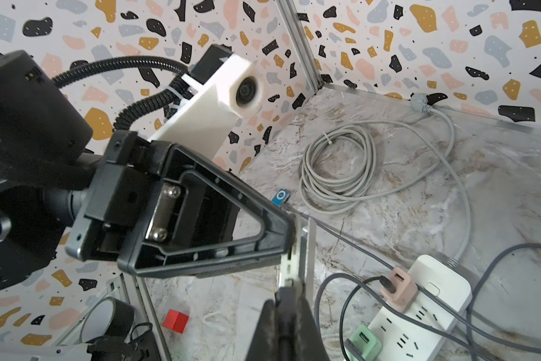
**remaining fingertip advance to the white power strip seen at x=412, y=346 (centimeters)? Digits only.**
14.5

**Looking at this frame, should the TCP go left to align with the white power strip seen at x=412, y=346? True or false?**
false

